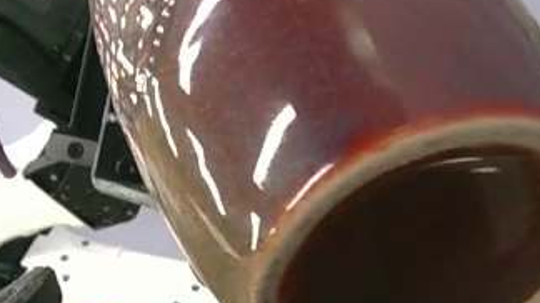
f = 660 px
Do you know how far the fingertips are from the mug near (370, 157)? The mug near (370, 157) is 9.2 cm away.
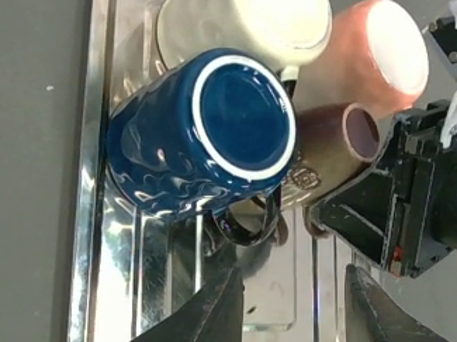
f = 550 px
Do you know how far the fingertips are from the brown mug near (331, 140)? The brown mug near (331, 140) is 21.1 cm away.
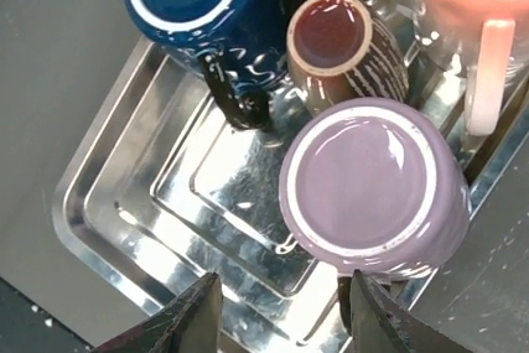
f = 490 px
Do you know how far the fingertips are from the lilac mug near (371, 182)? The lilac mug near (371, 182) is 9.0 cm away.
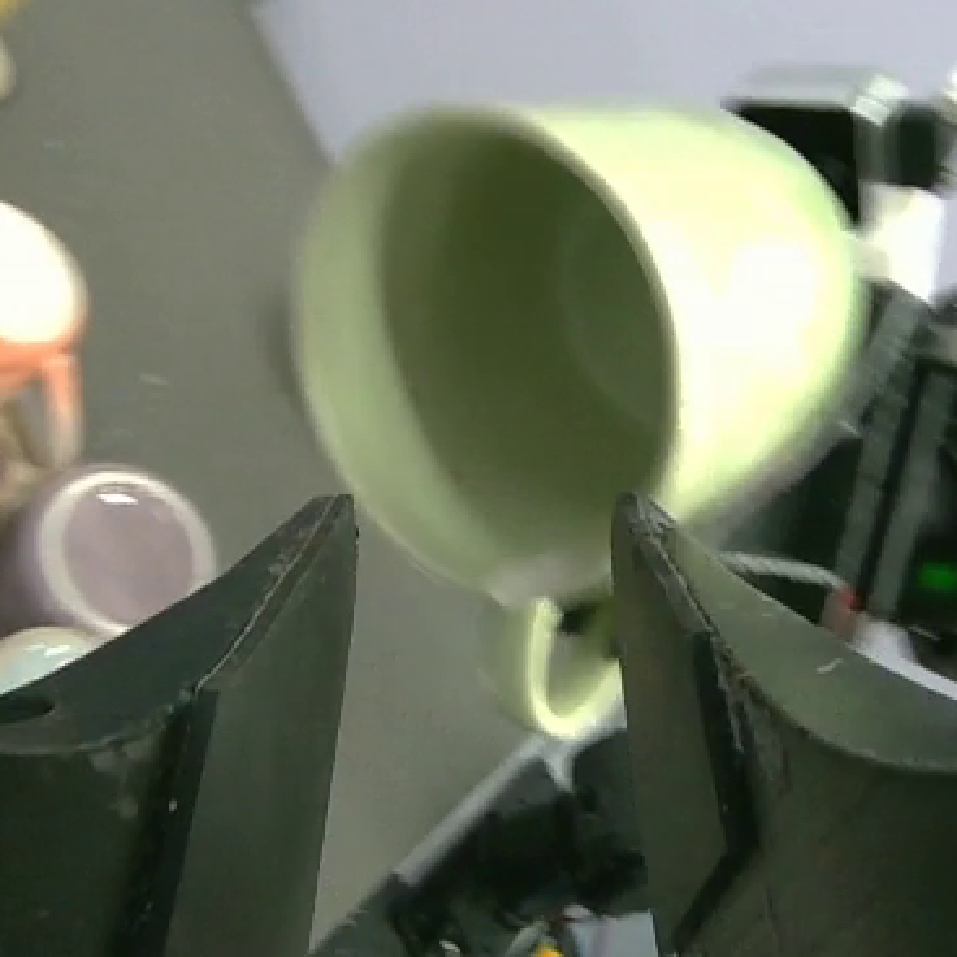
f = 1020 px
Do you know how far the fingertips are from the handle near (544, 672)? The handle near (544, 672) is 6.5 cm away.
